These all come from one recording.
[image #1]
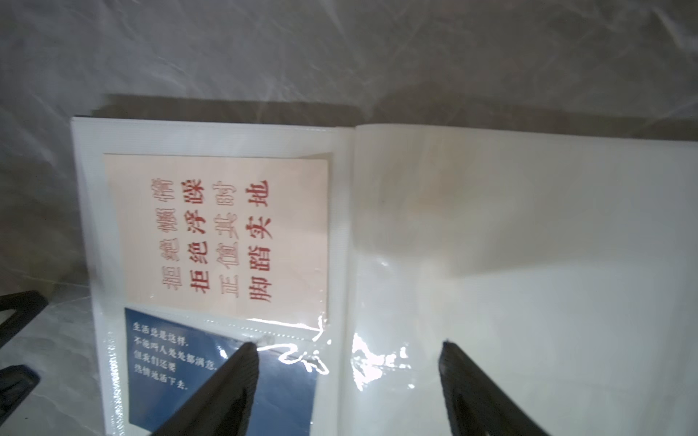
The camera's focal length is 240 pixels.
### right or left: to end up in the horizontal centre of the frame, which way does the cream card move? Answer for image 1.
right

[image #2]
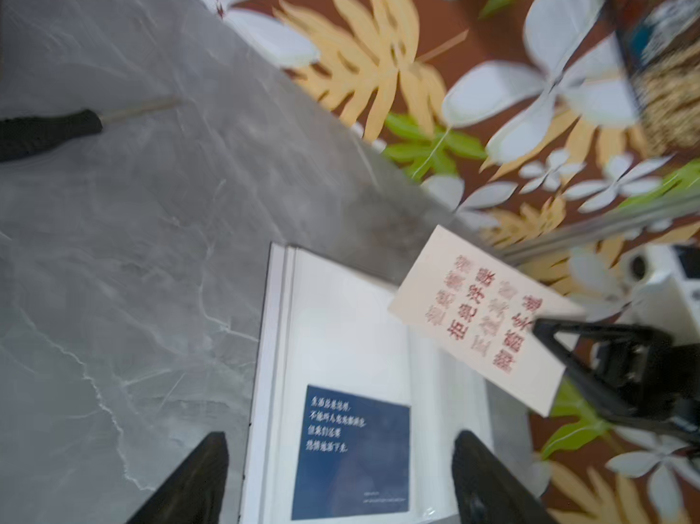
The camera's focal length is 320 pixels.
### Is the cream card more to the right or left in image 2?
right

